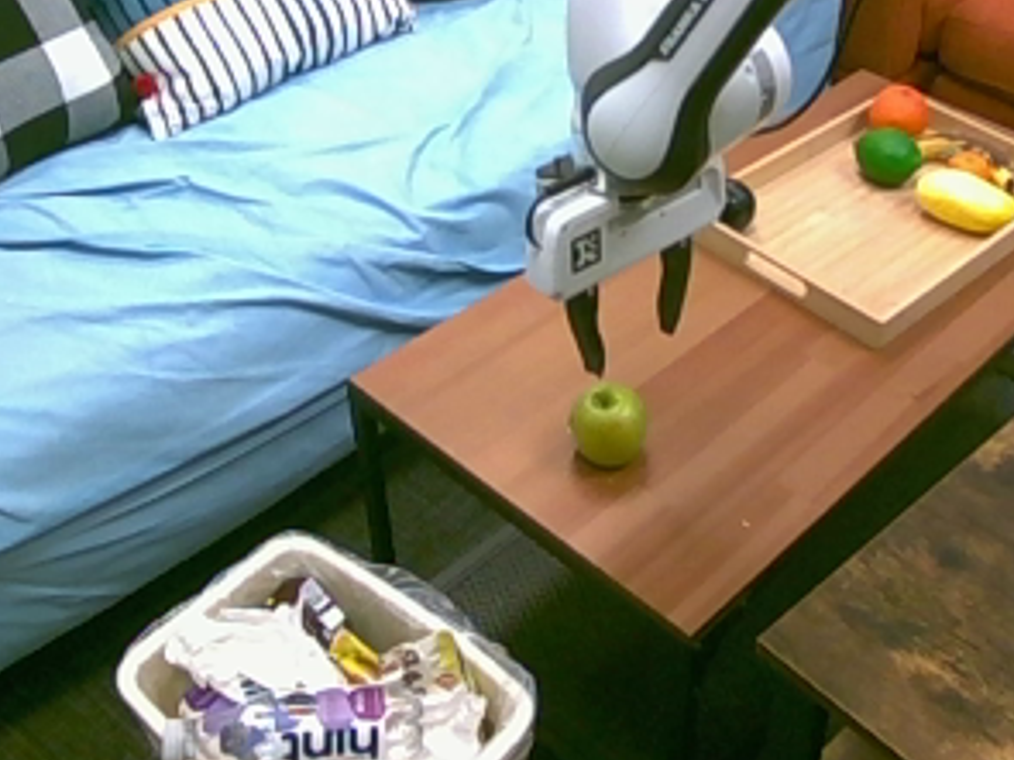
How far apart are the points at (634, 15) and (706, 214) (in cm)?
23.0
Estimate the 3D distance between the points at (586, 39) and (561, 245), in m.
0.16
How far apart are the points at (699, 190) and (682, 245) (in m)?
0.05
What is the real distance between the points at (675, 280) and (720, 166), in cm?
10.8
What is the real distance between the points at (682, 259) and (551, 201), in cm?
17.1
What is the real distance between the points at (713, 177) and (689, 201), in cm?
3.1
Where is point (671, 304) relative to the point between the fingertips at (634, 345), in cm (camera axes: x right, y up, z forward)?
3.3, 3.6, 0.5
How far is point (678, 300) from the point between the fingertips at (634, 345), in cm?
5.5
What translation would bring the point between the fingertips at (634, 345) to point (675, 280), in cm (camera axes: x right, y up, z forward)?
3.6, 5.7, -0.8
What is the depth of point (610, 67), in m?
0.93
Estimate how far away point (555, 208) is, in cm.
106.0
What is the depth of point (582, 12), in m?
1.02
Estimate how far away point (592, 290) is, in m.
1.11
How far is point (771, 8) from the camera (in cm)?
85.2
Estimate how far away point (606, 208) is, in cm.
108.2
